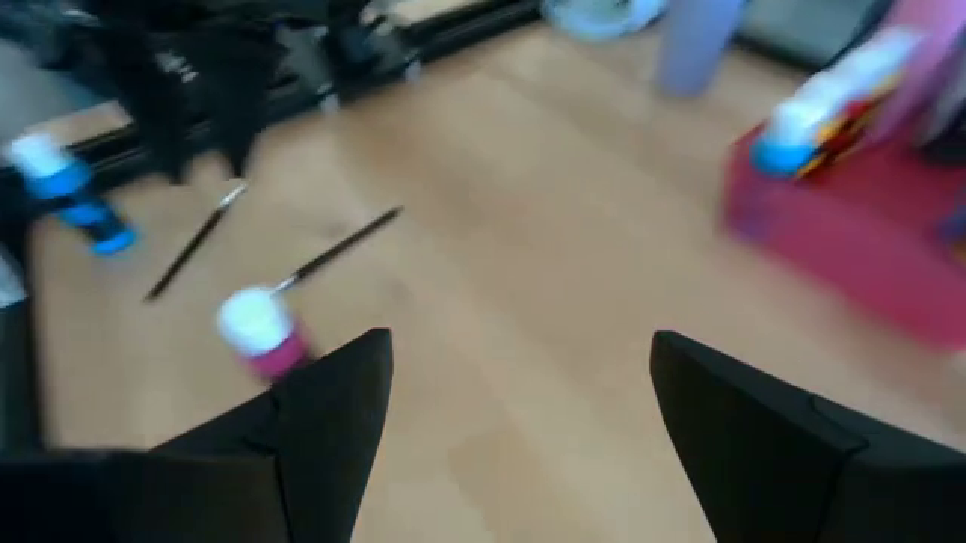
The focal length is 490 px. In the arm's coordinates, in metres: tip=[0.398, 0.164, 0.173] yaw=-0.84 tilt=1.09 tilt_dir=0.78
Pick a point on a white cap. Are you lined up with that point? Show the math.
White cap: at (257, 323)
Where the gripper would land, going straight down: below the picture
Error right in the picture ≈ -0.126 m
Error up in the picture ≈ 0.077 m
Picture right, in the arm's axes = (cos(yaw), sin(yaw)) = (cos(-0.84), sin(-0.84)) = (0.667, -0.745)
Picture up, in the arm's axes = (-sin(yaw), cos(yaw)) = (0.745, 0.667)
Move = error right × picture right + error up × picture up = -0.126 × (0.667, -0.745) + 0.077 × (0.745, 0.667) = (-0.027, 0.145) m
New position = tip + move = (0.398, 0.164) + (-0.027, 0.145) = (0.371, 0.309) m
Distance to move = √((-0.027)² + 0.145²) = 0.147 m
Lined up (within 0.02 m)? 0.147 ≥ 0.02, so no
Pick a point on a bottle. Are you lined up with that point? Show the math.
Bottle: at (55, 174)
Where the gripper would land, going straight down: below the picture
Error right in the picture ≈ -0.334 m
Error up in the picture ≈ 0.231 m
Picture right, in the arm's axes = (cos(yaw), sin(yaw)) = (cos(-0.84), sin(-0.84)) = (0.667, -0.745)
Picture up, in the arm's axes = (-sin(yaw), cos(yaw)) = (0.745, 0.667)
Move = error right × picture right + error up × picture up = -0.334 × (0.667, -0.745) + 0.231 × (0.745, 0.667) = (-0.051, 0.403) m
New position = tip + move = (0.398, 0.164) + (-0.051, 0.403) = (0.347, 0.567) m
Distance to move = √((-0.051)² + 0.403²) = 0.406 m
Lined up (within 0.02 m)? 0.406 ≥ 0.02, so no
